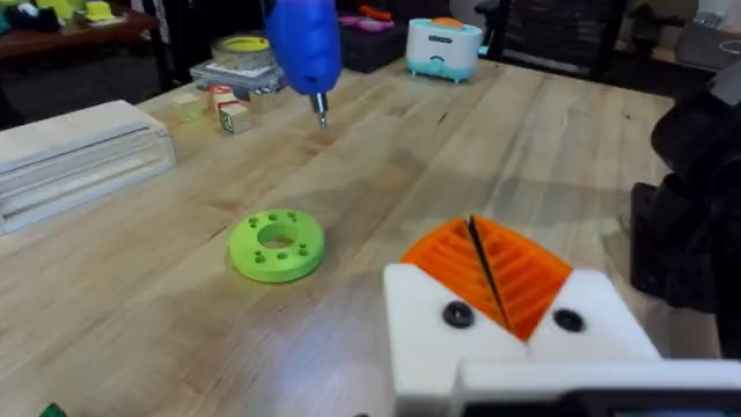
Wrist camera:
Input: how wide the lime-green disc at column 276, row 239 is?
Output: 8.6 centimetres or so.
